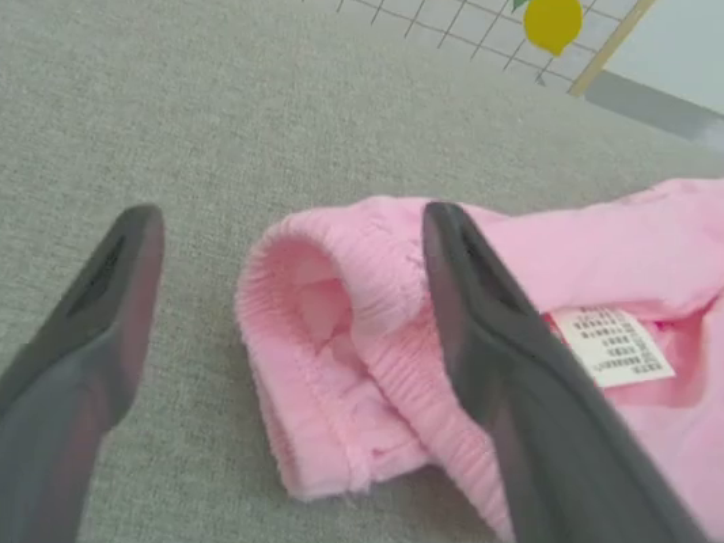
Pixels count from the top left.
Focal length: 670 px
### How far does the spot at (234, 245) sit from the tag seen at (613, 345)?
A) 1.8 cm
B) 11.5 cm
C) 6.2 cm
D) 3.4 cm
B

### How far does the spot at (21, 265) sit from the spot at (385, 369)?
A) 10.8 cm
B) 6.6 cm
A

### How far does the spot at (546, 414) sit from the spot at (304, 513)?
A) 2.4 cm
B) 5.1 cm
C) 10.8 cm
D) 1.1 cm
C

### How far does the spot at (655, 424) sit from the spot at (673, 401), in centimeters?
1.5 cm

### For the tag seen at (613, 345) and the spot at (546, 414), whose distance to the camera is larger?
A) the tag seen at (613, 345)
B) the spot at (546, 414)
A

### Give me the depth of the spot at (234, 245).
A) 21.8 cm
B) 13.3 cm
A

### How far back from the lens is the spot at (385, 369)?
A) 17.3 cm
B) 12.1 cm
A

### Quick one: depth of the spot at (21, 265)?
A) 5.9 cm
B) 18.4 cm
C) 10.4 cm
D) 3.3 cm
B

